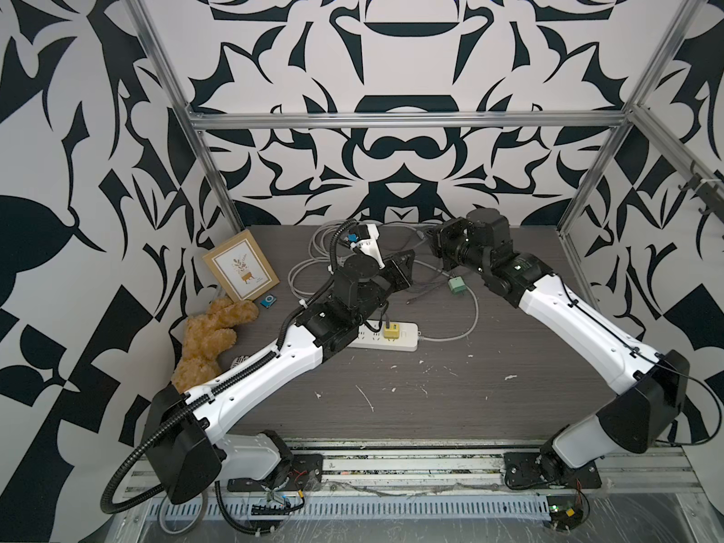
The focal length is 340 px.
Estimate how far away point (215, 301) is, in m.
0.970
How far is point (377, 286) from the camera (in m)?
0.527
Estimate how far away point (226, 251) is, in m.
0.946
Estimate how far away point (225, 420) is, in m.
0.421
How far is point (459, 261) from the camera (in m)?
0.649
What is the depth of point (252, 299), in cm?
102.1
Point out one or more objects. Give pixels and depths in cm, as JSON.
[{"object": "wooden picture frame", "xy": [238, 265], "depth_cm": 98.5}]
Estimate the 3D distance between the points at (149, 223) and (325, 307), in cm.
54.6
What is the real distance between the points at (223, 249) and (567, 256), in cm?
110.0
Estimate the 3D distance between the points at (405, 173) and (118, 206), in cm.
74.7
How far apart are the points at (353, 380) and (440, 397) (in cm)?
22.9
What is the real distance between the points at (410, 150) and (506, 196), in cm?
37.2
